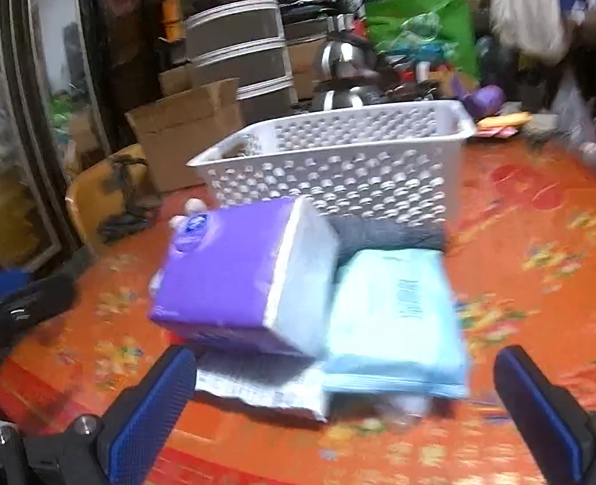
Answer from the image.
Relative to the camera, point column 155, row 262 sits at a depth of 47.4 centimetres.
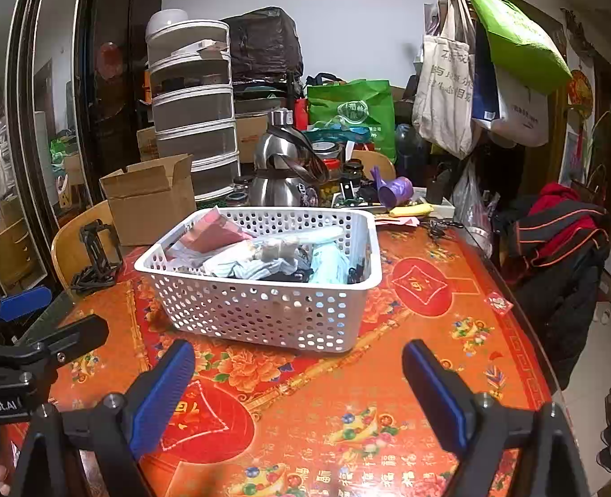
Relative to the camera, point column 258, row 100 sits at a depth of 95.4 centimetres.
